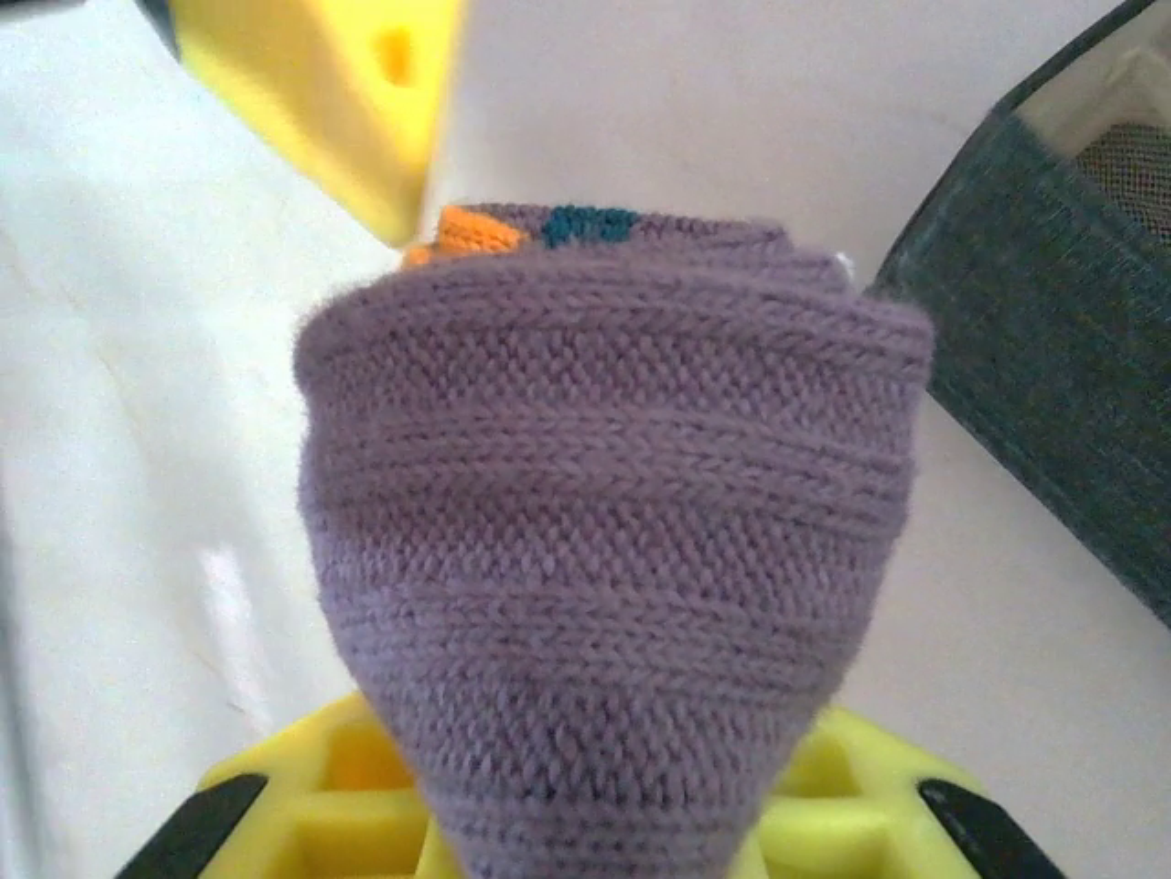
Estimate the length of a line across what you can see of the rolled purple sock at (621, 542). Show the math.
True size ≈ 5.0 cm
Endpoints: (311, 542), (893, 542)
Size in the image = 893 - 311 = 582 px
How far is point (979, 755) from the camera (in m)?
0.22
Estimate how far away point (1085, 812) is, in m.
0.22
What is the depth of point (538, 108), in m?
0.32
